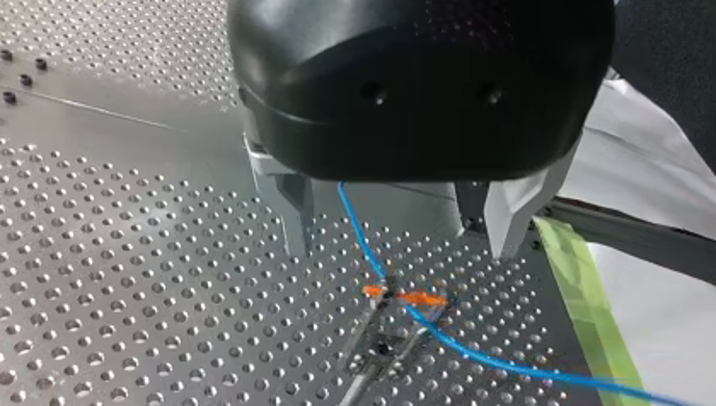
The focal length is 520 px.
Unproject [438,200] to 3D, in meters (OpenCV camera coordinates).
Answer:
(0.083, -0.003, 0.529)

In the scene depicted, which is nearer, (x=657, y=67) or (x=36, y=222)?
(x=36, y=222)

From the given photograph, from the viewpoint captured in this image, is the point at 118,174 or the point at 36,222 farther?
the point at 118,174

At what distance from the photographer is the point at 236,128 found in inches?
20.24

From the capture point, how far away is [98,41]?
550 millimetres

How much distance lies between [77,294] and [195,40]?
0.369m

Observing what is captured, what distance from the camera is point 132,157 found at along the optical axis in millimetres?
441

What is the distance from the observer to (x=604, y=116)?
828 millimetres

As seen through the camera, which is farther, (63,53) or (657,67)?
(657,67)

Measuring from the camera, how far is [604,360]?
0.437 meters

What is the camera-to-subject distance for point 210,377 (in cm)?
32.5

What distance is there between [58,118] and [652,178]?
72.1 centimetres

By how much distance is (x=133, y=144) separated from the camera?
0.455 meters

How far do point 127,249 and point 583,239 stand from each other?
17.92 inches

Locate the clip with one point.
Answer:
(398,297)

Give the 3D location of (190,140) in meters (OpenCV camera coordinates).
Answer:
(-0.154, -0.057, 0.479)

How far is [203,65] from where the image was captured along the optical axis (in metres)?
0.578

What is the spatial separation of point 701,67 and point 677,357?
654mm
